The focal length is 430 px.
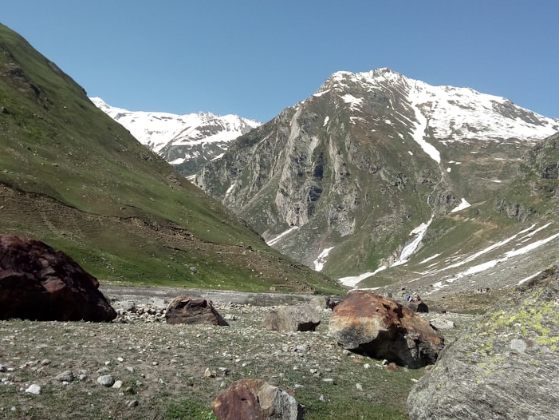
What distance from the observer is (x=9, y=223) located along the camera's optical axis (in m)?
60.2

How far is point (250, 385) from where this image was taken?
46.9 feet

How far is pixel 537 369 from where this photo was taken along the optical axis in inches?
325

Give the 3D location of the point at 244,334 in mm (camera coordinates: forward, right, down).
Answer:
(26207, -2175, 7647)

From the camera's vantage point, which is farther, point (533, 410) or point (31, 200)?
point (31, 200)

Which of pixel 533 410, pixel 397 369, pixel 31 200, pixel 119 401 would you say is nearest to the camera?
pixel 533 410

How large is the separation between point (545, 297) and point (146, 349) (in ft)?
54.2

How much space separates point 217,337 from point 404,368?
10561 millimetres

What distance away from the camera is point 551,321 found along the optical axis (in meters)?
8.59

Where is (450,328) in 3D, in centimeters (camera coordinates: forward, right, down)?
(3595, 1415, 989)

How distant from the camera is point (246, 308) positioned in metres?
47.2

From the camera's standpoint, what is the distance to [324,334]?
28323 mm

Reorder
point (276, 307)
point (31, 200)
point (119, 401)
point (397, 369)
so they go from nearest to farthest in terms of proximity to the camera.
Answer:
1. point (119, 401)
2. point (397, 369)
3. point (276, 307)
4. point (31, 200)

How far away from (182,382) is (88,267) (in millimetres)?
49120

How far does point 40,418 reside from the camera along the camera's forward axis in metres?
12.1

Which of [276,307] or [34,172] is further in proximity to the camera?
[34,172]

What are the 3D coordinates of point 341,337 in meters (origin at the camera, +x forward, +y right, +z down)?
(24.59, 3.54, 7.32)

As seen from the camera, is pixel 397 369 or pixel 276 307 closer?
pixel 397 369

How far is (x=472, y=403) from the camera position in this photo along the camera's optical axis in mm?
8581

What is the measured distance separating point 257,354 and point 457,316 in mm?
35652

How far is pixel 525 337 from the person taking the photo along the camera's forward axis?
8.70 m

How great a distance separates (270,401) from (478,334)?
7.07 metres

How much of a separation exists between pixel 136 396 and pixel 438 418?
1006cm
